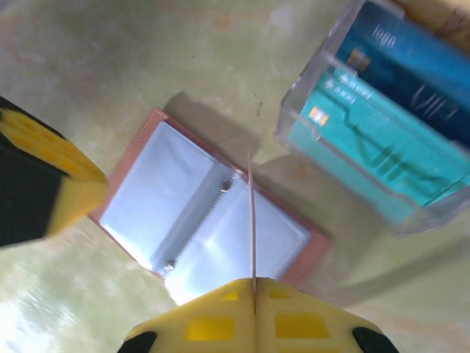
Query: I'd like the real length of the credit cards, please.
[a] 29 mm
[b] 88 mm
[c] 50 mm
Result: [b] 88 mm
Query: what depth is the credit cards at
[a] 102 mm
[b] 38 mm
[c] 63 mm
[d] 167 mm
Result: [d] 167 mm
